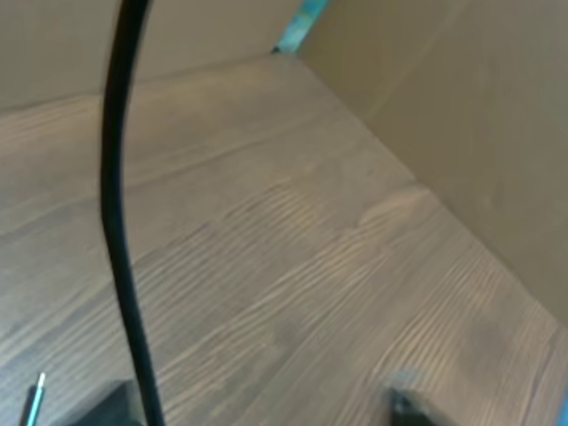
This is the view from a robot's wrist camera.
Tell me how far into the scene the spot at x=337, y=47 sits, measured from the camera. Answer in meters.
1.050 m.
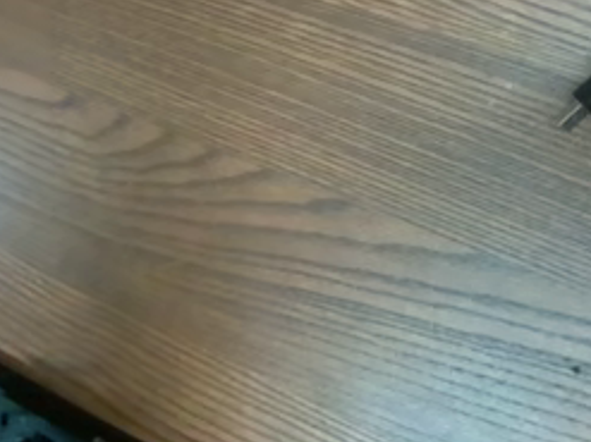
Tell me how far into the scene the spot at x=247, y=228 sits, measured from the camera. Answer in meters.
0.426 m.
